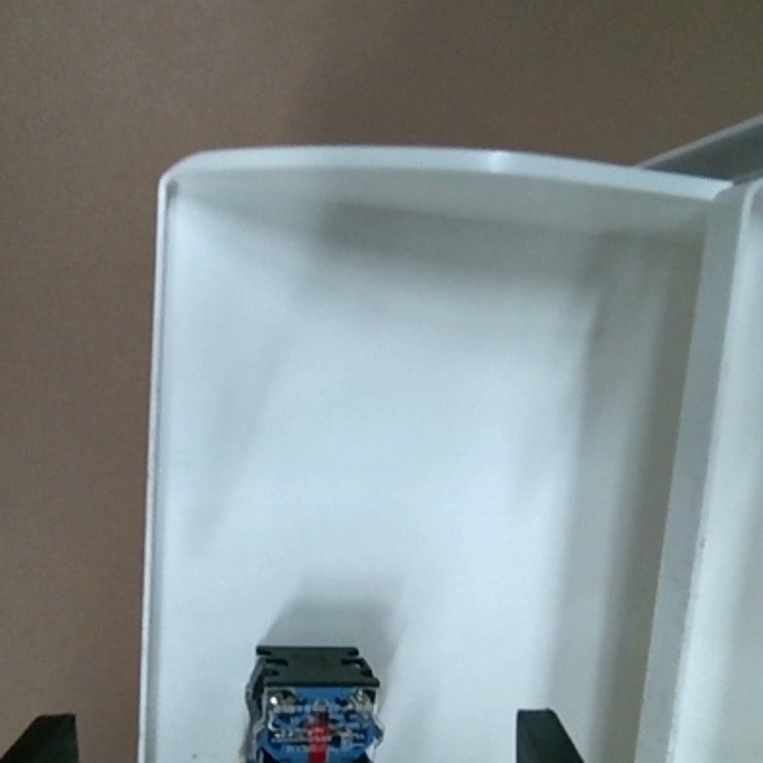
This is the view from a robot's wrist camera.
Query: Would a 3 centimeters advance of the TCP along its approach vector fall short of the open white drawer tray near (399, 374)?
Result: yep
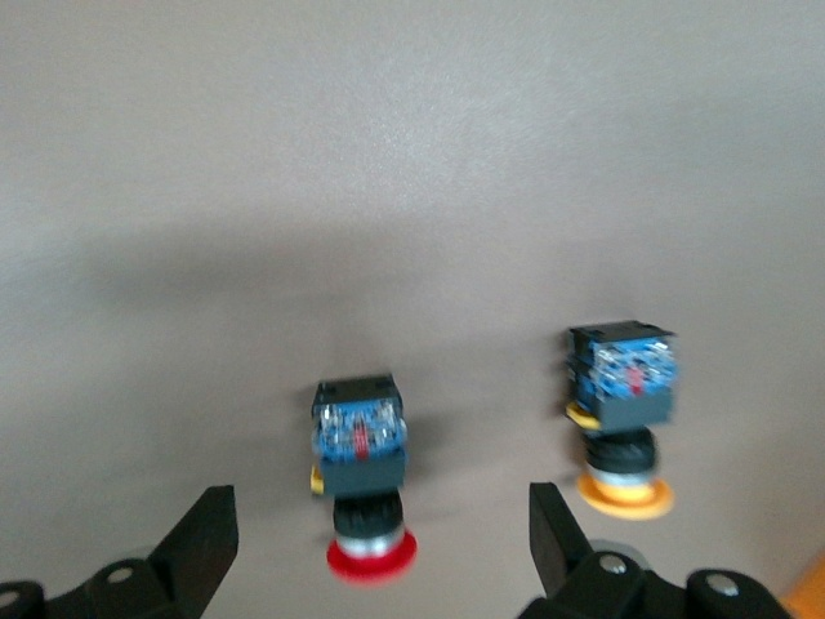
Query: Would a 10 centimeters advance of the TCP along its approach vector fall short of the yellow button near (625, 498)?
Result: nope
